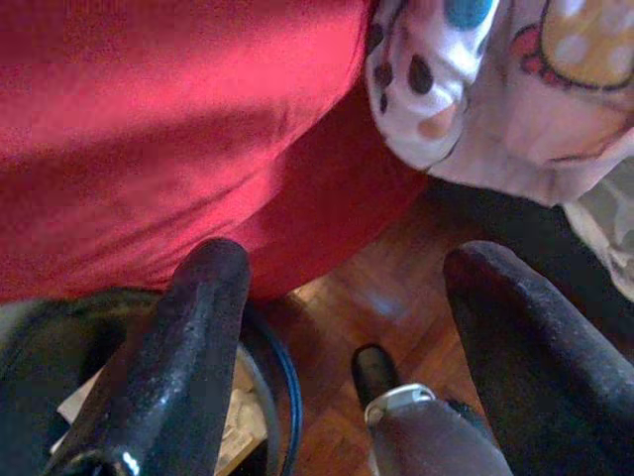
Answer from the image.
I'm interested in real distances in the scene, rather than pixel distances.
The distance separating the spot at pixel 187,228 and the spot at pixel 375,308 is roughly 46.4 cm.
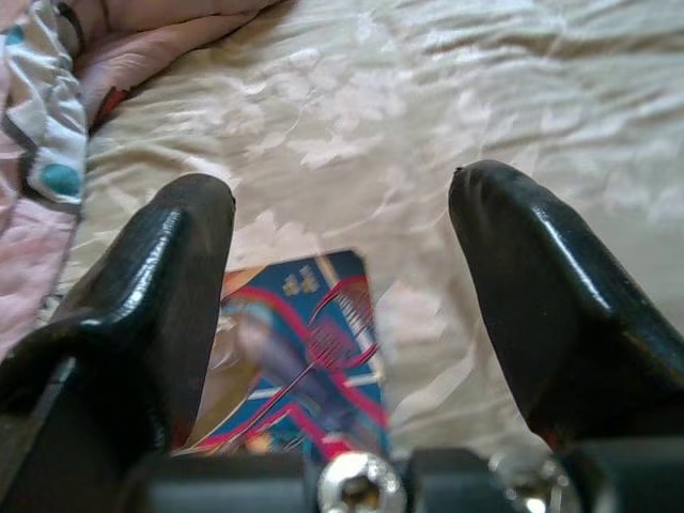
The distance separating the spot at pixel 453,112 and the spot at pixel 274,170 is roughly 14.7 cm.
